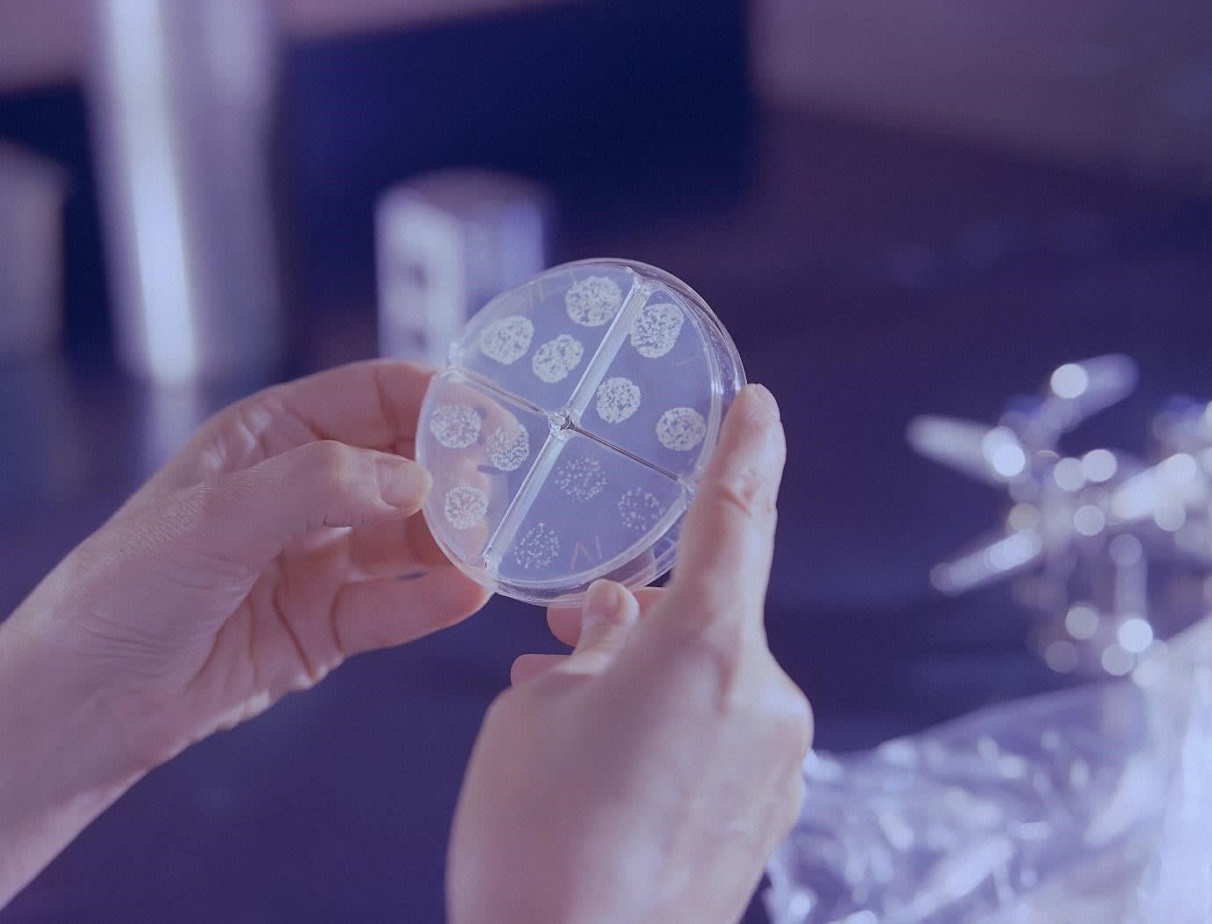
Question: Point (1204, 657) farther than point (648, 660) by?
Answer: 5.7 inches

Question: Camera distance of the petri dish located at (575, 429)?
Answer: 20.6 inches

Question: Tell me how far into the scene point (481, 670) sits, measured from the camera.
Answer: 30.2 inches

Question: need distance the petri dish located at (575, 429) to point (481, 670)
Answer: 10.3 inches

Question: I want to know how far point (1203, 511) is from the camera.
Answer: 29.4 inches

